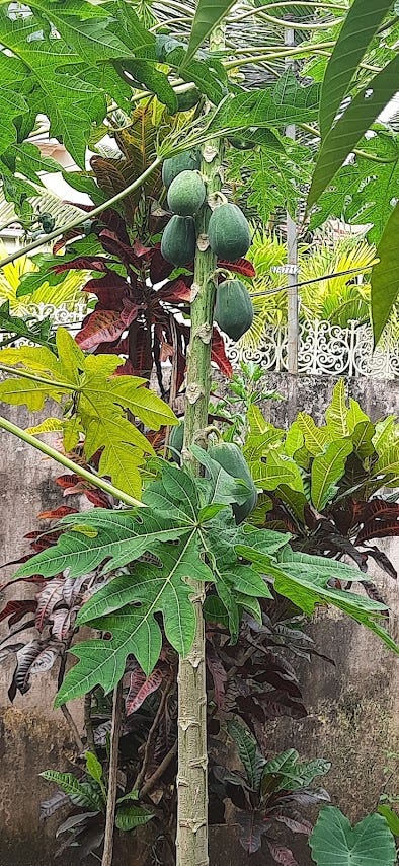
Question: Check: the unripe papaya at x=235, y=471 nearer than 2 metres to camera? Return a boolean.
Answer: false

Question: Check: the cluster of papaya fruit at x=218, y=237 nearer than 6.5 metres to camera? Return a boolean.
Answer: true

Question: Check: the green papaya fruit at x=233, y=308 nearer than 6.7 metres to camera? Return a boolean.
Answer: true

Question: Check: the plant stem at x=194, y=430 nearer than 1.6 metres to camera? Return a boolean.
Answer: false

